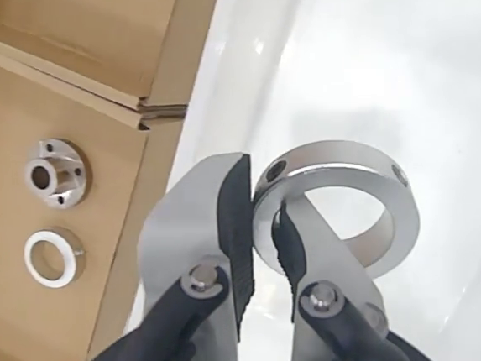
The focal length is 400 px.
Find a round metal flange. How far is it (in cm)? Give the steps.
Position in the image: (54, 172)
Endpoints: (39, 198), (77, 149)
Apparent size = √((77 − 39)² + (198 − 149)²) = 62 px
True size ≈ 4.7 cm
Distance from the camera = focal length × true size ÷ apparent size = 400 × 4.7 ÷ 62 = 30.3 cm
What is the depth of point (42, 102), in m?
0.312
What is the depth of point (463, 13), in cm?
23.7
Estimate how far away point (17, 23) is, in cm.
30.7
